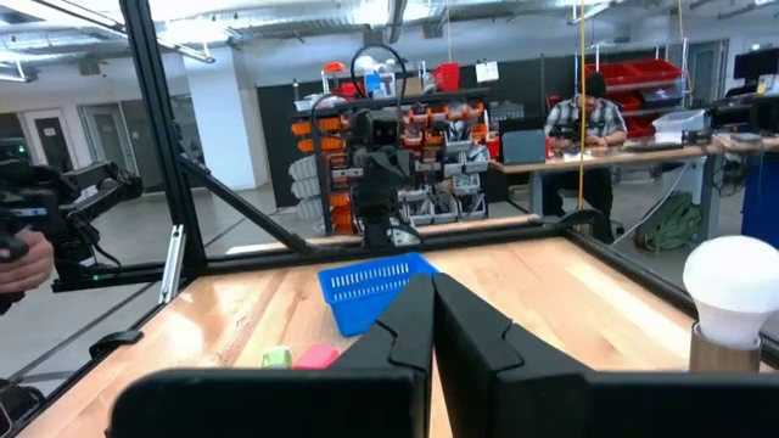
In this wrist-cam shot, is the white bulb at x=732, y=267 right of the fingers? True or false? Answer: true
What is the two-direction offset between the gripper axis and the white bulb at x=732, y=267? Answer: right: 21.8 centimetres and down: 6.6 centimetres
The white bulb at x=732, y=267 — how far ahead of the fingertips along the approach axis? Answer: 14.0 centimetres
